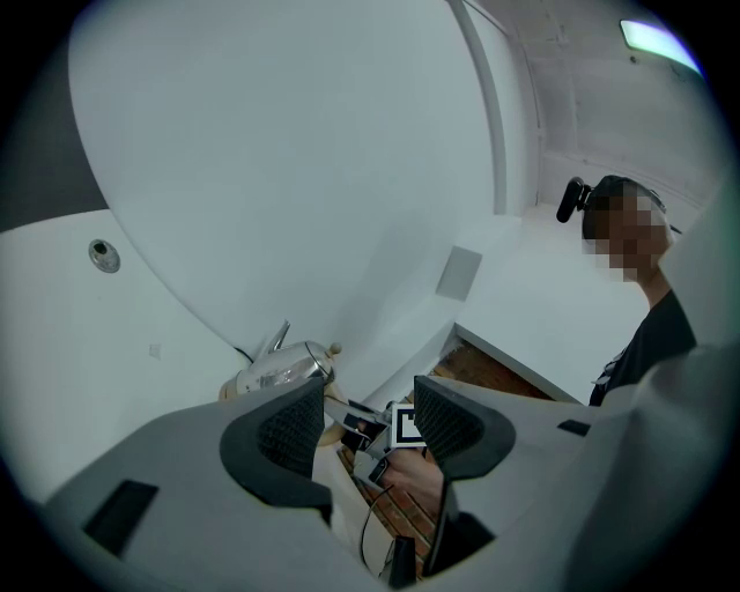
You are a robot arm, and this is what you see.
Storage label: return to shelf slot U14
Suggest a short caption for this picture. Gripper's-eye view of a shiny kettle
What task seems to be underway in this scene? A gripper seems to be handling or reaching for a shiny metal kettle.
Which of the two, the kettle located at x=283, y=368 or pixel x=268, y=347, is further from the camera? Pixel x=268, y=347.
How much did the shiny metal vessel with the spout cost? Can't tell from the photo.
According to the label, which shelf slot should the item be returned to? It should be returned to shelf slot U14.
